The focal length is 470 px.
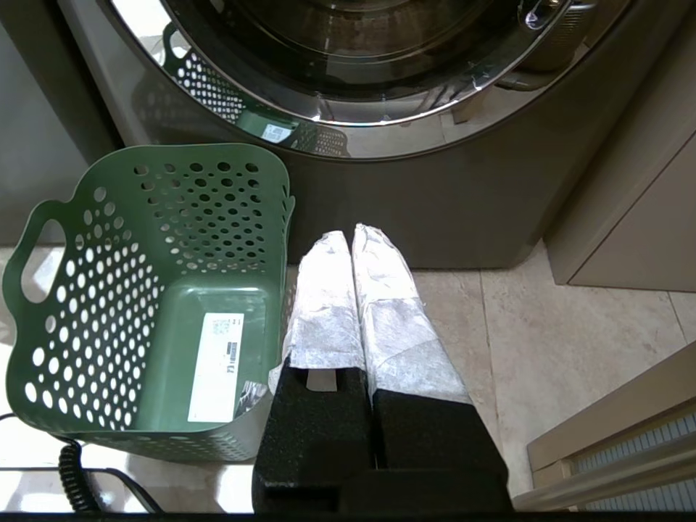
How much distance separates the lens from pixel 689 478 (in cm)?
33.2

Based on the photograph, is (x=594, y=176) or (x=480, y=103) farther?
(x=594, y=176)

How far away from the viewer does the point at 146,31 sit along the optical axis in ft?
1.600

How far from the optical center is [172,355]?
0.770 metres

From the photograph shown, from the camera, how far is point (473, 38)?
0.536 m

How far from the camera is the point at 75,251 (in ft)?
1.825

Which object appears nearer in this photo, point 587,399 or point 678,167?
point 678,167

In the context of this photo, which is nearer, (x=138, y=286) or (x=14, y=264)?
(x=14, y=264)

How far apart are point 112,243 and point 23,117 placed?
0.713 ft

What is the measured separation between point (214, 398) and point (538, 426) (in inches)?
19.95

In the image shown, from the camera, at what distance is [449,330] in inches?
32.35

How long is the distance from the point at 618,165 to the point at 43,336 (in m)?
0.766

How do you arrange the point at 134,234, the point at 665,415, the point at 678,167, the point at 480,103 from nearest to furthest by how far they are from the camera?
the point at 665,415
the point at 480,103
the point at 678,167
the point at 134,234

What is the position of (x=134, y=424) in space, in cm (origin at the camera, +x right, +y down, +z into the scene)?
(-32.7, 25.0, 69.3)

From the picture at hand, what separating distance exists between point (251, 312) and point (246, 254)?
10.5 centimetres

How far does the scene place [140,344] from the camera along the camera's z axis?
728 mm

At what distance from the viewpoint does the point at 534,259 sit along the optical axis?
89.6 cm

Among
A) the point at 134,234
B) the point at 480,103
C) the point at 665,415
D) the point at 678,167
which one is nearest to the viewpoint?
the point at 665,415

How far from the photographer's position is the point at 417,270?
880mm

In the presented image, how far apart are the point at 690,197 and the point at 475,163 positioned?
29.5 cm

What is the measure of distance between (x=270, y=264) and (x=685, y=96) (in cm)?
61.0

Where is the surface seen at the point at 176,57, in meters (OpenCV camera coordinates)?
(-0.192, -0.228, 0.510)

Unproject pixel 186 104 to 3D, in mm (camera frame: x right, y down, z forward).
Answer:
(-202, -197, 573)
